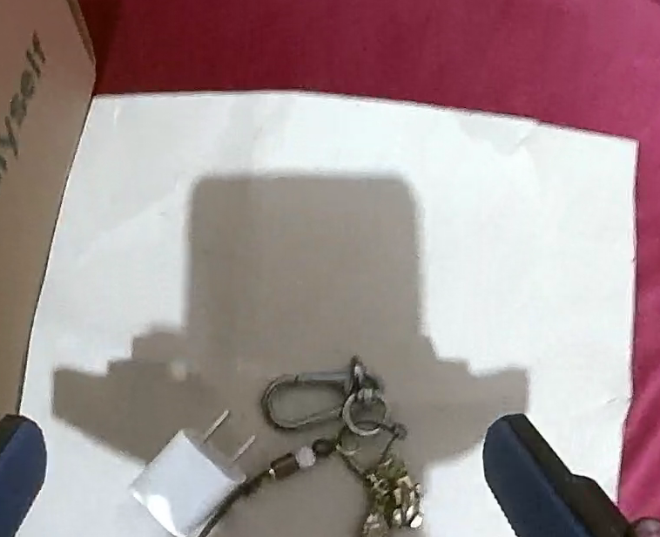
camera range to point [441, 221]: 21.3 centimeters.
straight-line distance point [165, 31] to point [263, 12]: 5.2 centimeters.
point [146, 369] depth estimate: 19.2 centimeters.
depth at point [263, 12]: 25.5 centimeters.
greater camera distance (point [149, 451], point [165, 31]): Point [165, 31].
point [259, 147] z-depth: 22.0 centimeters.
